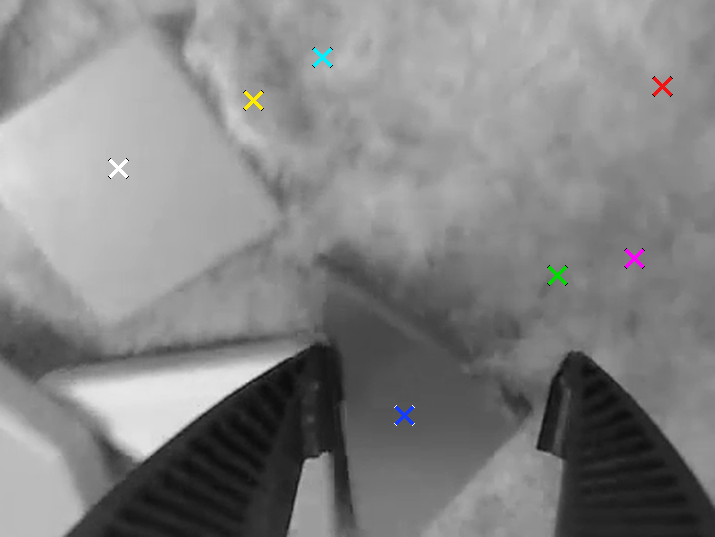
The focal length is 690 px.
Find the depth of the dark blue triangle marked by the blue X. Roughly 12.5 cm.
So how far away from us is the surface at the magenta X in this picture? Roughly 11.9 cm.
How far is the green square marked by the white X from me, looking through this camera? Roughly 10.6 cm.
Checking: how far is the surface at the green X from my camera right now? Roughly 12.0 cm.
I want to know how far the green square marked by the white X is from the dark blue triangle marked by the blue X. Roughly 6.4 cm.
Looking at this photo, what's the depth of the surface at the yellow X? Roughly 11.0 cm.
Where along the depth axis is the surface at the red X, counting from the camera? Roughly 10.9 cm.
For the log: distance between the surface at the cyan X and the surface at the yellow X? Roughly 1.3 cm.
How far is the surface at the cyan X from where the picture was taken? Roughly 10.8 cm.
